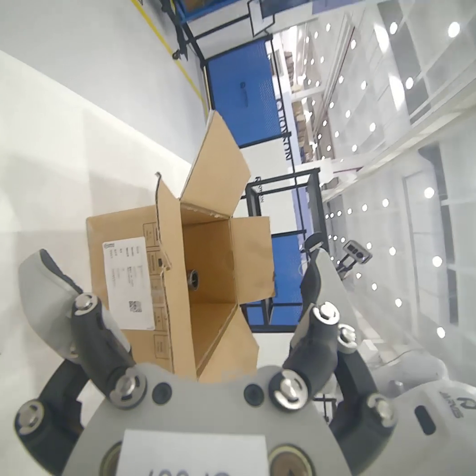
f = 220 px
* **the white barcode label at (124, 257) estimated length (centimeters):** 13
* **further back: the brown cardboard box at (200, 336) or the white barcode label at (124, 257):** brown cardboard box
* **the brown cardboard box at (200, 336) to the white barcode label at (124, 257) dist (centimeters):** 19
